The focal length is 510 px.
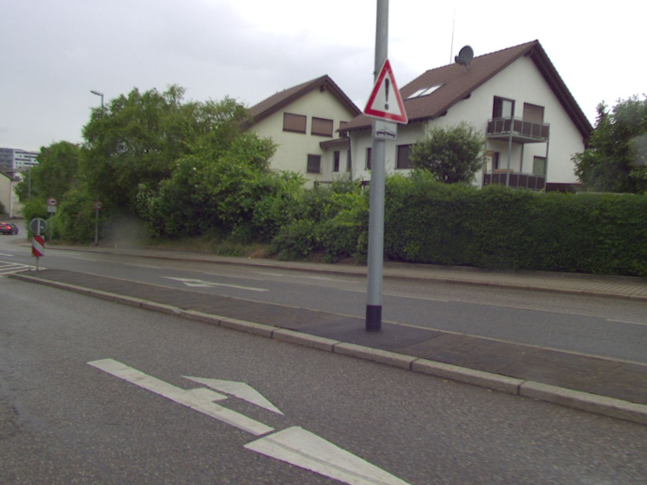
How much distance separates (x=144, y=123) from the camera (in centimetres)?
3110

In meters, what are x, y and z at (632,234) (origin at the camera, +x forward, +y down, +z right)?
(12.18, -0.19, 7.71)

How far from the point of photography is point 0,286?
13.4 meters

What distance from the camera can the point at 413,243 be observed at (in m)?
16.8

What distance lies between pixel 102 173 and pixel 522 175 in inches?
963

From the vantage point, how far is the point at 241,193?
24.8m

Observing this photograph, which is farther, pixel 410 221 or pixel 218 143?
pixel 218 143

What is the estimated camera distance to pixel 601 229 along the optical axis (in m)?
12.7

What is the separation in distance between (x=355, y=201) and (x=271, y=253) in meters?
4.38

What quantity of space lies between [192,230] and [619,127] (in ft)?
70.0

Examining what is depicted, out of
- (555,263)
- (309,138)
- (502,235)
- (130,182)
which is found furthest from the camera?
(309,138)

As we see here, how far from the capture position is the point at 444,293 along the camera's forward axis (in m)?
11.6

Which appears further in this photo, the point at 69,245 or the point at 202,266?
the point at 69,245

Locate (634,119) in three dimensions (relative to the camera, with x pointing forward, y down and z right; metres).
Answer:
(20.54, -5.07, 13.22)

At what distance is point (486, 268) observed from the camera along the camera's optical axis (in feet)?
49.7

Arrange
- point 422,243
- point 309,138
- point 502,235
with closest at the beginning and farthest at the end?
point 502,235
point 422,243
point 309,138

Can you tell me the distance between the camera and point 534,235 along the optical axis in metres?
13.9

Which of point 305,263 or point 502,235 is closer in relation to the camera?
point 502,235

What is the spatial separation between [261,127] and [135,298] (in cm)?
3012

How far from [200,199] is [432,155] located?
38.7 feet

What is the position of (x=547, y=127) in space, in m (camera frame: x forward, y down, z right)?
(27.46, -6.25, 12.50)

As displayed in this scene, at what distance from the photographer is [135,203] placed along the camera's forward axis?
3162 centimetres

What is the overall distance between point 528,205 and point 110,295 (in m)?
10.8
